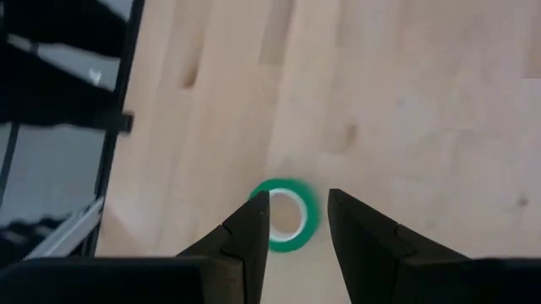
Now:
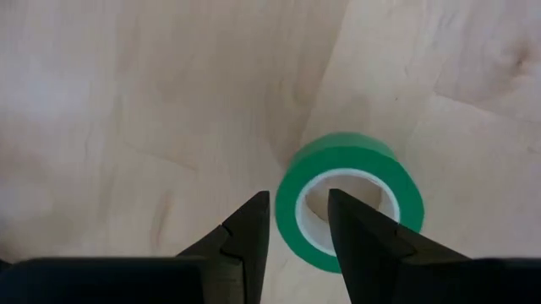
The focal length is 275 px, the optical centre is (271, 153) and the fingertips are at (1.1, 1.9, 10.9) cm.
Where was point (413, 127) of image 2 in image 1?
[314, 169]
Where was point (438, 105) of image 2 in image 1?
[322, 157]
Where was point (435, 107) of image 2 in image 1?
[321, 158]
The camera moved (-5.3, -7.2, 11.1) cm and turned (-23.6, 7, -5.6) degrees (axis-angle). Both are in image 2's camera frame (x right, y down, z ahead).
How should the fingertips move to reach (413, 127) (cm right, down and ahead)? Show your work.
Match in image 1: (314, 169)
Lens distortion: small
With the camera's turn undone = (314, 169) rotated by (23.6, -7, 5.6) degrees = (285, 55)
Shift in x = 285 - 413 = -128 px
Pixels from centre = 285 - 271 = 14 px
Depth = (focal length * move right - pixels from centre * move ahead) / shift = (275 * (-5.3) - 14 * 11.1) / (-128) = (-1457.5 - 155.4) / (-128) = -1612.9 / (-128) = 12.6 cm
Right of the camera = (x - centre x) * depth / focal length = (413 - 271) * 12.6 / 275 = 6.5 cm
Down from the camera = (y - centre y) * depth / focal length = (127 - 153) * 12.6 / 275 = -1.2 cm
Offset = (right, down, depth) - fingertips = (6.5, -1.2, 12.6) - (1.1, 1.9, 10.9) = (5.4, -3.1, 1.7) cm
Between the fingers? no
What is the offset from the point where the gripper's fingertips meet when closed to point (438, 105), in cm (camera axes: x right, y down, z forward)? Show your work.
Match in image 1: (322, 157)
Lens distortion: small
With the camera's turn undone = (322, 157) rotated by (23.6, -7, 5.6) degrees = (295, 42)
Shift in x = 295 - 438 = -143 px
Pixels from centre = 295 - 271 = 24 px
Depth = (focal length * move right - pixels from centre * move ahead) / shift = (275 * (-5.3) - 24 * 11.1) / (-143) = (-1457.5 - 266.4) / (-143) = -1723.9 / (-143) = 12.1 cm
Right of the camera = (x - centre x) * depth / focal length = (438 - 271) * 12.1 / 275 = 7.3 cm
Down from the camera = (y - centre y) * depth / focal length = (105 - 153) * 12.1 / 275 = -2.1 cm
Offset = (right, down, depth) - fingertips = (7.3, -2.1, 12.1) - (1.1, 1.9, 10.9) = (6.2, -4.0, 1.2) cm
Between the fingers? no
